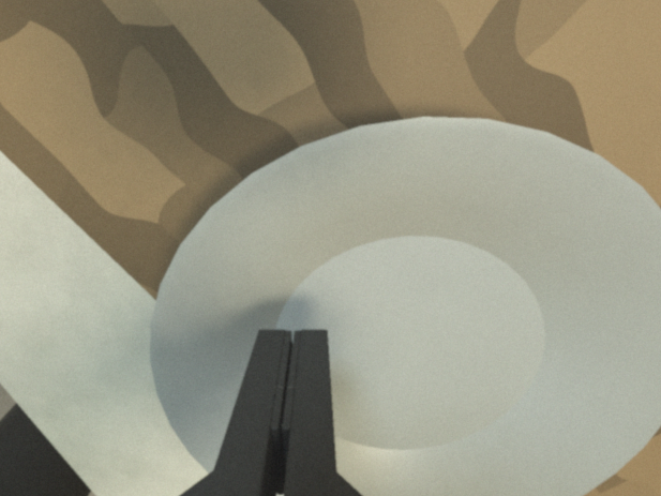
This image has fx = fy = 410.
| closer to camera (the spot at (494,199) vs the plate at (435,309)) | spot at (494,199) |
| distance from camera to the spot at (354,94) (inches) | 4.1 |
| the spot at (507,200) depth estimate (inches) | 4.0 |
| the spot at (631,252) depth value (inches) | 4.1 |
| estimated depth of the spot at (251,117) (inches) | 4.2 |
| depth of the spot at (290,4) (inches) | 3.7 |
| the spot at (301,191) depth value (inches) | 3.9 |
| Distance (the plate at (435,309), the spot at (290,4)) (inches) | 3.6 |
